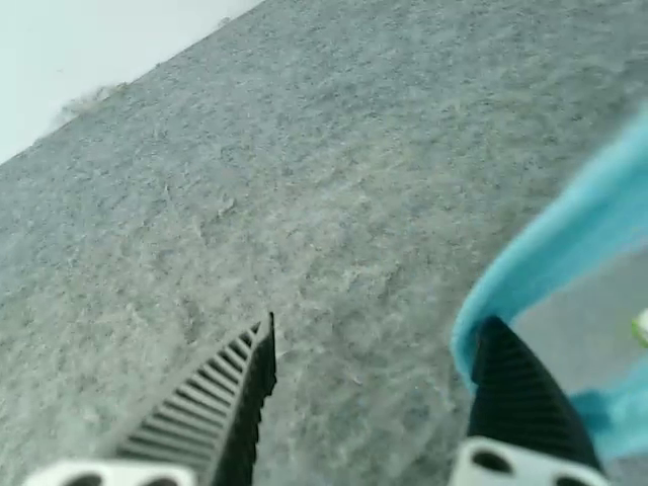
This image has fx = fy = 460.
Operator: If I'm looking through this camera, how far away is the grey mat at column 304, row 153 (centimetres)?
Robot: Its depth is about 30.0 centimeters.
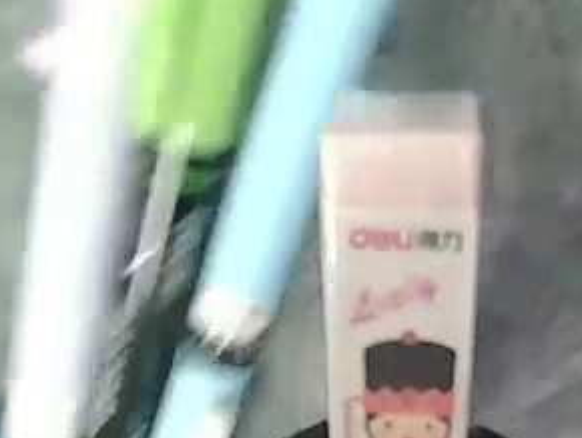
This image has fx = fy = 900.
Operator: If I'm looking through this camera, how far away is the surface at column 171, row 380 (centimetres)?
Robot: Its depth is about 14.9 centimeters.
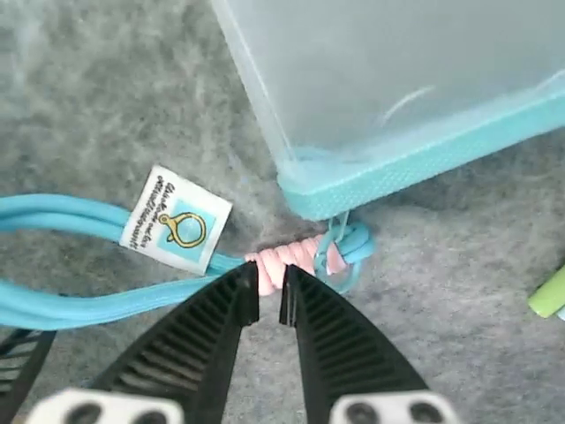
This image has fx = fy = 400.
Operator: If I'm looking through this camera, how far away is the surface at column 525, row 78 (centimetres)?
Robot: Its depth is about 13.2 centimeters.
